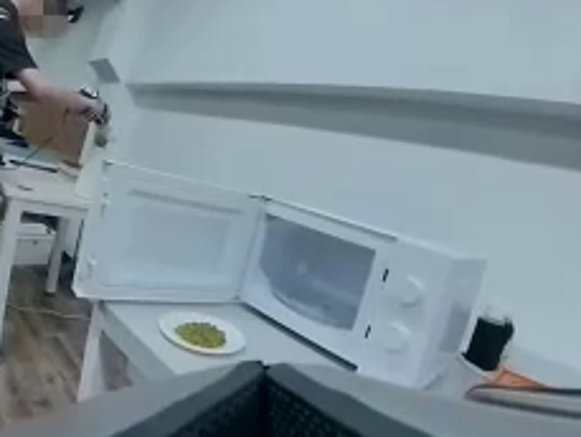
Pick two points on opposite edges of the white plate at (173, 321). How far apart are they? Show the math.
Actual size: about 15.0 cm
Edge pixels: (159, 323), (243, 344)
Size in the image = sqrt((243 - 159)^2 + (344 - 323)^2) = 87 px
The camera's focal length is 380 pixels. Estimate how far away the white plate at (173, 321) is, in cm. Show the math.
Distance from the camera = focal length * actual size / size in the image = 380 * 15.0 / 87 = 65.5 cm
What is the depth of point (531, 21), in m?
1.042
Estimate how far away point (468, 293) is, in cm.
68.0
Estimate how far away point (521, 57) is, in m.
1.056
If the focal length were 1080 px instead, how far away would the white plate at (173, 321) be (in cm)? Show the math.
Distance from the camera = focal length * actual size / size in the image = 1080 * 15.0 / 87 = 186.2 cm
